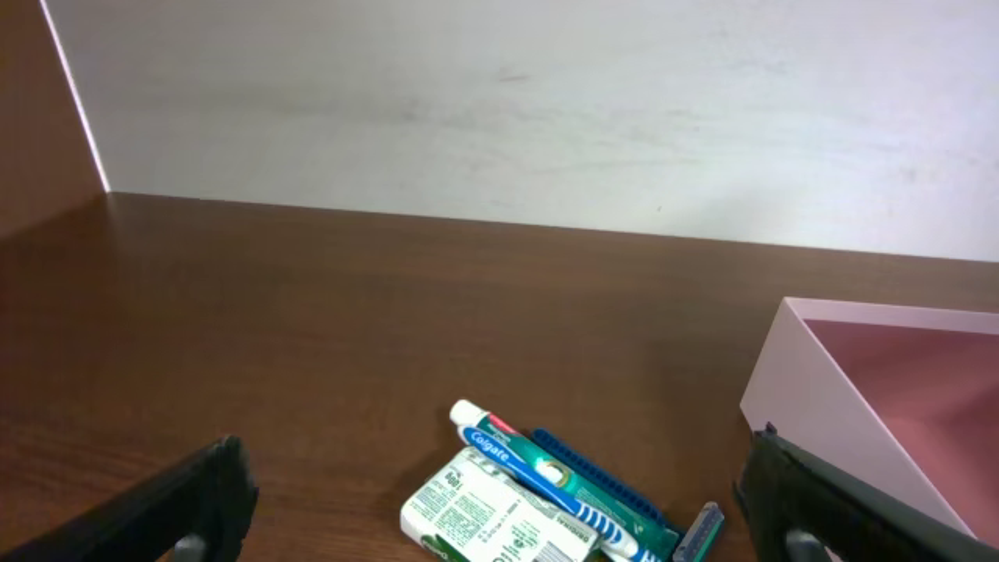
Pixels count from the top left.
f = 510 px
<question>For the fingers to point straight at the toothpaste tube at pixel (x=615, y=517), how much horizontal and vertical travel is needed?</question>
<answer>Right by 6.0 centimeters; down by 15.3 centimeters</answer>
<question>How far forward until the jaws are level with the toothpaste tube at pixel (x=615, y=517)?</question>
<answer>11.1 centimeters</answer>
